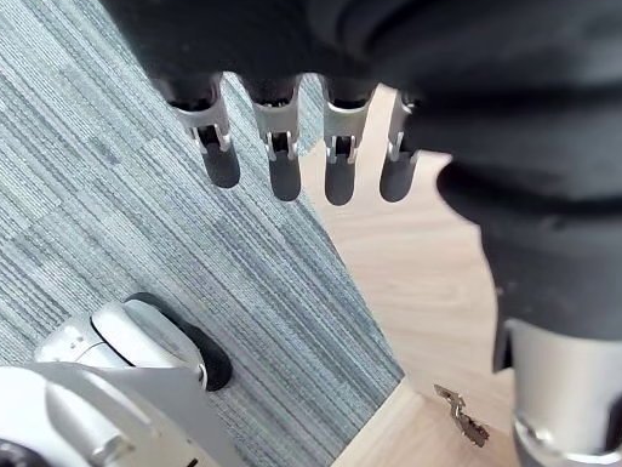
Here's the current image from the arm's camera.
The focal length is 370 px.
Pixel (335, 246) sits 0.592 meters from the camera.
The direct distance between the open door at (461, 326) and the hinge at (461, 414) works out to 0.201 meters.
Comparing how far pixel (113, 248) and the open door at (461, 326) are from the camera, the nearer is the open door at (461, 326).
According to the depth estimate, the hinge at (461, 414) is 0.512 meters from the camera.
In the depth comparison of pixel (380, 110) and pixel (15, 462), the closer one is pixel (15, 462).
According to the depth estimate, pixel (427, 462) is 0.583 meters from the camera.
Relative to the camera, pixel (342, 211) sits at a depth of 0.508 meters.
